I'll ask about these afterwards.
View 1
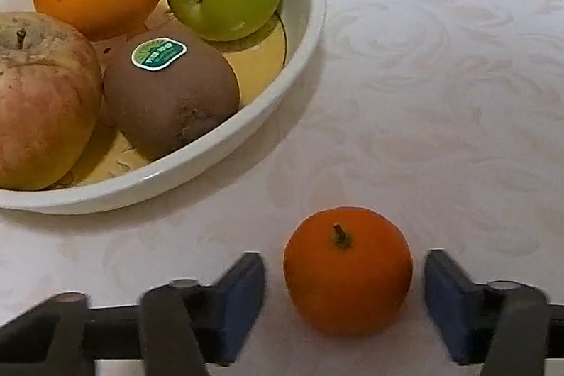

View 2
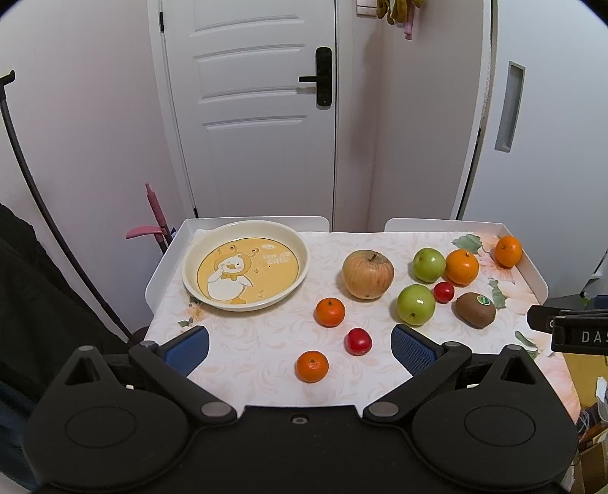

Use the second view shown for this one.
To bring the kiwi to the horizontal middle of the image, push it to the left.
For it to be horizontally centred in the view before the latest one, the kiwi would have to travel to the right.
